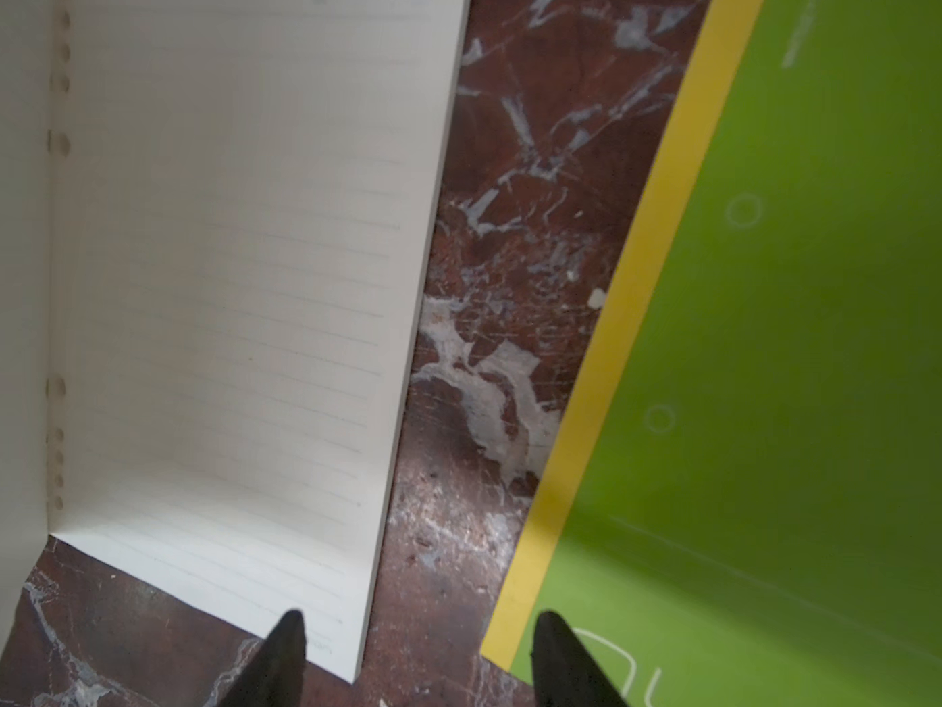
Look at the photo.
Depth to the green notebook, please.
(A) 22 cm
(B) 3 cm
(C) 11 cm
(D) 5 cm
(C) 11 cm
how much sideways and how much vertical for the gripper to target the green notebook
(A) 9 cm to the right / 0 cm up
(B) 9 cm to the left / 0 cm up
(A) 9 cm to the right / 0 cm up
